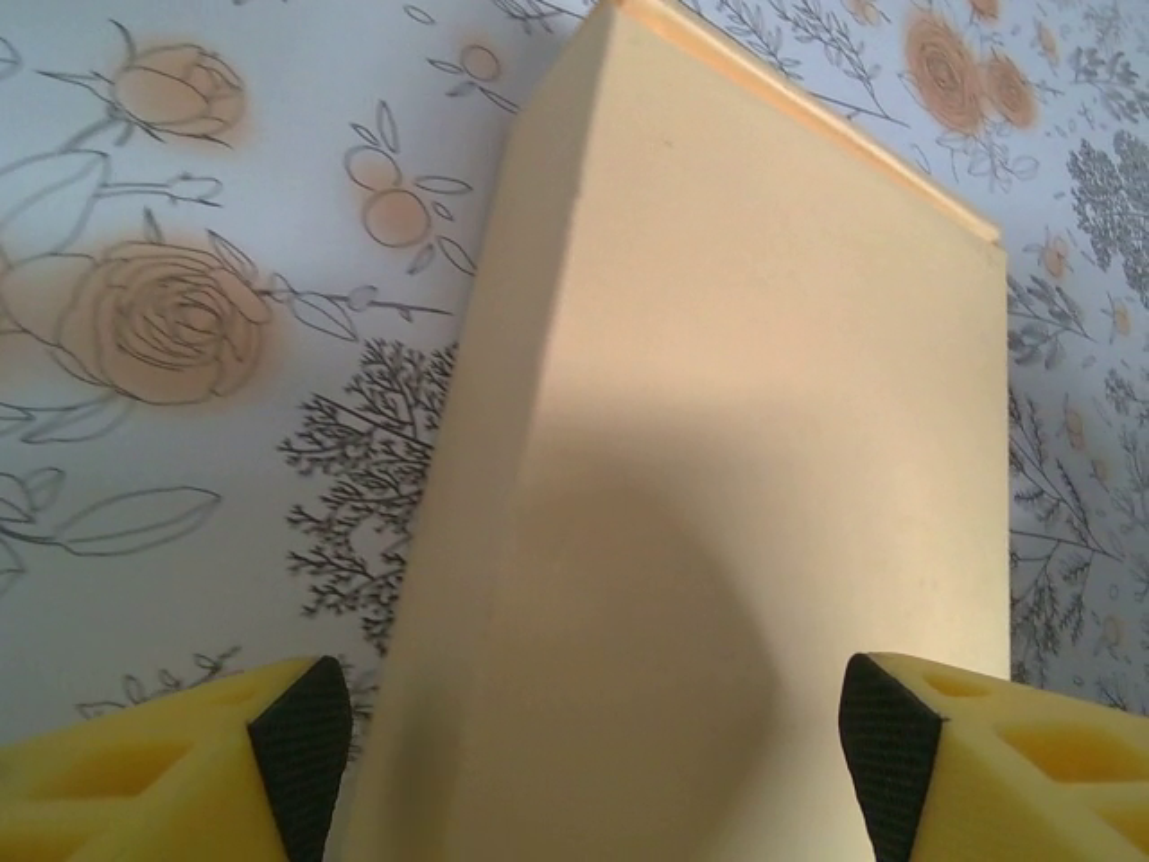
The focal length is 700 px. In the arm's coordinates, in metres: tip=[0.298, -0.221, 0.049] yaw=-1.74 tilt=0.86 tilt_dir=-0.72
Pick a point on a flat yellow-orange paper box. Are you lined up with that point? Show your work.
Flat yellow-orange paper box: pixel (719, 451)
Where the gripper would land if it went straight down: (594, 688)
Offset right in the image ~ 0.017 m
Offset up in the image ~ 0.032 m
Image right, in the arm's axes = (cos(yaw), sin(yaw)) = (cos(-1.74), sin(-1.74)) = (-0.168, -0.986)
Image up, in the arm's axes = (-sin(yaw), cos(yaw)) = (0.986, -0.168)
Move = offset right * image right + offset up * image up = 0.017 * (-0.168, -0.986) + 0.032 * (0.986, -0.168) = (0.029, -0.022) m
New position = tip + move = (0.298, -0.221) + (0.029, -0.022) = (0.327, -0.243) m
Length of the move = sqrt(0.029**2 + (-0.022)**2) = 0.036 m
Lined up (within 0.02 m)? 0.036 >= 0.02, so no
